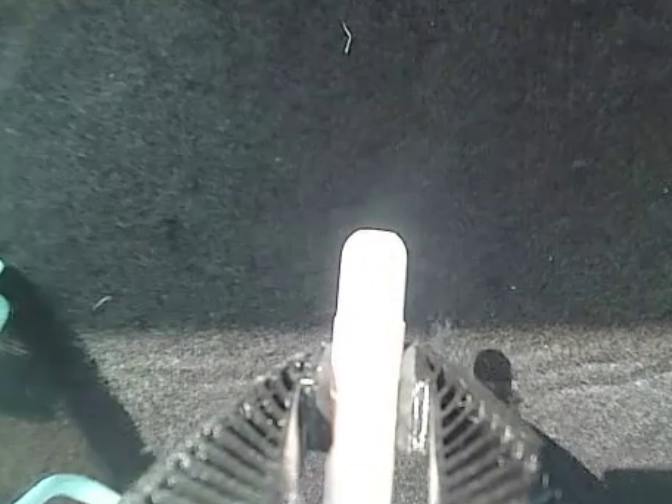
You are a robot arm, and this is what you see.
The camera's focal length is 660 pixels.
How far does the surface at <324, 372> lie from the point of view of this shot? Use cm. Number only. 13.2
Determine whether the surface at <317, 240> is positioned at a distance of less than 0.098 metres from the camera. No.
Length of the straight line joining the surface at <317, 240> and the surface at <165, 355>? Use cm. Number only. 6.1
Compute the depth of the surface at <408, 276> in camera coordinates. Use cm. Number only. 20.2
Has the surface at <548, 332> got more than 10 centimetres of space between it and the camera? Yes.
